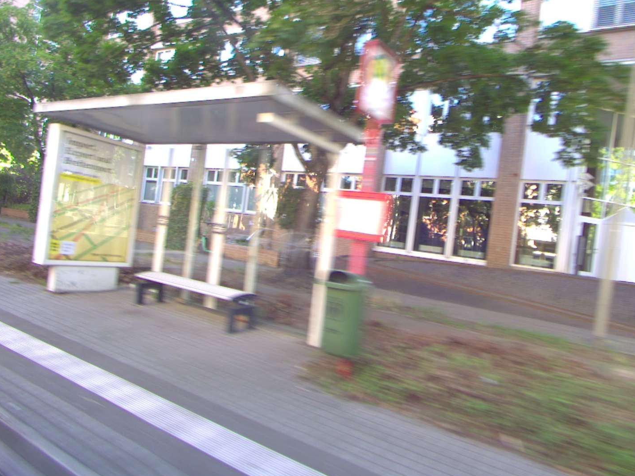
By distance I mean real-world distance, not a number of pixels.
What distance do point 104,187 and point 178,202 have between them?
1065 centimetres

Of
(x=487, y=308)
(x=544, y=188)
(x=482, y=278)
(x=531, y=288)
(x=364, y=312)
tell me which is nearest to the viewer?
(x=364, y=312)

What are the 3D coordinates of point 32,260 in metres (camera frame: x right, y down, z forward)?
(-4.71, 0.36, 7.59)

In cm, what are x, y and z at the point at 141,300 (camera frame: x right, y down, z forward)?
(-245, 84, 628)

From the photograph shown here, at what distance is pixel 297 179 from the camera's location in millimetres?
21304

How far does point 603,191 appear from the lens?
17149 millimetres

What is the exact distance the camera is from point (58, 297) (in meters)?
6.32

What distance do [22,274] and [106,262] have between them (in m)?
1.60

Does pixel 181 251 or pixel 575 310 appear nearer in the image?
pixel 575 310

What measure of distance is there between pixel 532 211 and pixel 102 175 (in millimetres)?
18511

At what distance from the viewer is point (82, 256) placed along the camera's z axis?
663 cm

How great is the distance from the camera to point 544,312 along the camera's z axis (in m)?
10.4

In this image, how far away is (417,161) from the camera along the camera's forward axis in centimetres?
1759

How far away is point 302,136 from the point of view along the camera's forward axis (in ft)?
14.5

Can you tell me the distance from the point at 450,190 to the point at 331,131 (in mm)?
16638

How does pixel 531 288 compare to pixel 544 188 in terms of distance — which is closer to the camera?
pixel 531 288

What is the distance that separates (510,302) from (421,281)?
2557 mm

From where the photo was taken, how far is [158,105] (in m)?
4.68

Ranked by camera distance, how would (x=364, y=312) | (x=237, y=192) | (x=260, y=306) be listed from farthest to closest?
(x=237, y=192), (x=260, y=306), (x=364, y=312)

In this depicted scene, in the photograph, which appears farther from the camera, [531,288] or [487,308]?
[531,288]

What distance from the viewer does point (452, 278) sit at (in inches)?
542

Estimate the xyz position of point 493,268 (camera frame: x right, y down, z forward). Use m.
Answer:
(5.64, 0.93, 13.77)

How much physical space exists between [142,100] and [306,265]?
577 cm
